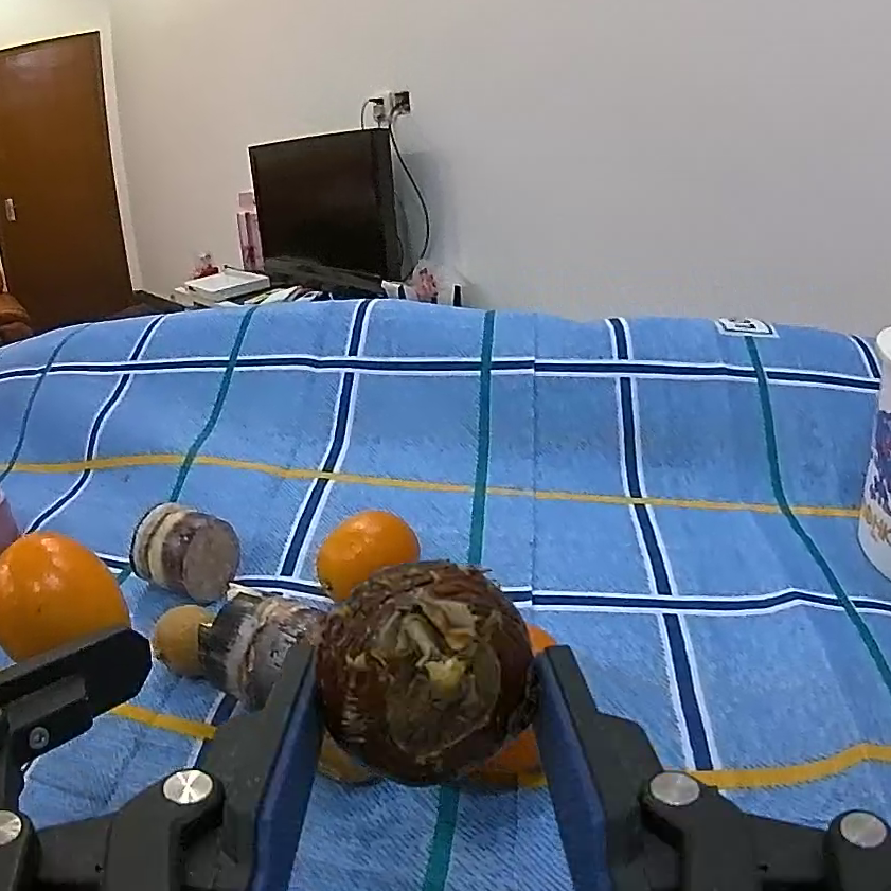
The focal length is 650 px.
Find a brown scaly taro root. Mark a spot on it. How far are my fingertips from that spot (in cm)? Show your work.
Where the fingertips would meet: pixel (430, 675), depth ≈ 12.9 cm
Brown scaly taro root: pixel (426, 685), depth ≈ 9.8 cm
Forward = object depth − fingertip depth = 9.8 − 12.9 = -3.1 cm
Right of the fingertips ≈ -0.1 cm
Down from the fingertips ≈ -0.7 cm
Distance = √(forward² + right² + down²) = √((-3.1)² + (-0.1)² + (-0.7)²) = 3.2 cm
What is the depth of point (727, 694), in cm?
18.9
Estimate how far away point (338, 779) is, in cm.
17.5
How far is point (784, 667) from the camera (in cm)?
19.2
